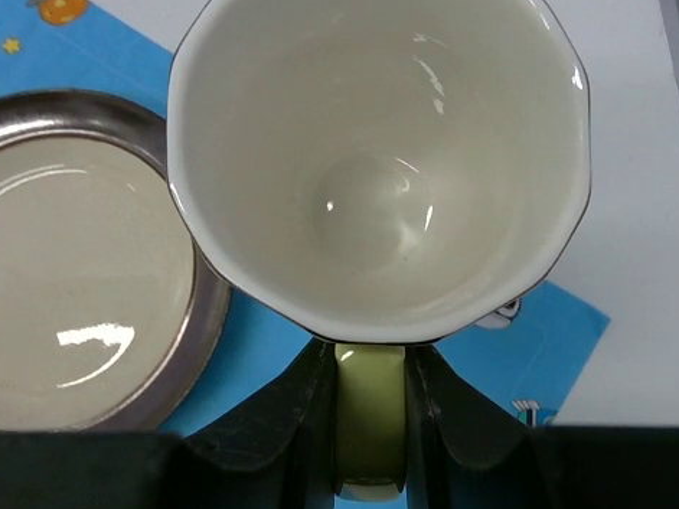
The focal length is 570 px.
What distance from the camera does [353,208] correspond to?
15.4 cm

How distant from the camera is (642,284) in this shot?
32.2 centimetres

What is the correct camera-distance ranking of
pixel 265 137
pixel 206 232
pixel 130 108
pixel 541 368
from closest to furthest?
pixel 206 232, pixel 265 137, pixel 541 368, pixel 130 108

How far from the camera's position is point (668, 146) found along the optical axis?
0.34 metres

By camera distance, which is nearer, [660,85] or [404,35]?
[404,35]

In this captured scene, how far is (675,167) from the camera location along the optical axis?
339mm

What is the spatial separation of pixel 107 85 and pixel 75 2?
70 millimetres

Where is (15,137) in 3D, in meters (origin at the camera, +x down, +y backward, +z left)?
(-0.070, -0.346, 0.193)

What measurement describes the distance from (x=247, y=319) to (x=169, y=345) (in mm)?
45

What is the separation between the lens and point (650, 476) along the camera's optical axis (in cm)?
3.0

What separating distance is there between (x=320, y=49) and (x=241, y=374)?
0.23m

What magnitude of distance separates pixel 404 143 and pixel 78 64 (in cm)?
31.2

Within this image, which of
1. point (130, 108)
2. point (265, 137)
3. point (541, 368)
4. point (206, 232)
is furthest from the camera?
point (130, 108)

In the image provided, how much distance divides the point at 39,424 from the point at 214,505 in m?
0.32

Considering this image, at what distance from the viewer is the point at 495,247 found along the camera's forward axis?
0.12 meters

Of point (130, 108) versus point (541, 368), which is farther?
point (130, 108)

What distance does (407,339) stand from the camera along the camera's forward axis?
10.7 centimetres

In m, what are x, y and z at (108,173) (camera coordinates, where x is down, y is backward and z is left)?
(-0.048, -0.345, 0.137)

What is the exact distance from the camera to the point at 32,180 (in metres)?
0.35

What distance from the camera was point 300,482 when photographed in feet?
0.23

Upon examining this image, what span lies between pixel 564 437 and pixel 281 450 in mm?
43

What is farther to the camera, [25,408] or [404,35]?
[25,408]

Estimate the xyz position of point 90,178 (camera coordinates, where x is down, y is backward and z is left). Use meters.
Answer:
(-0.046, -0.346, 0.148)
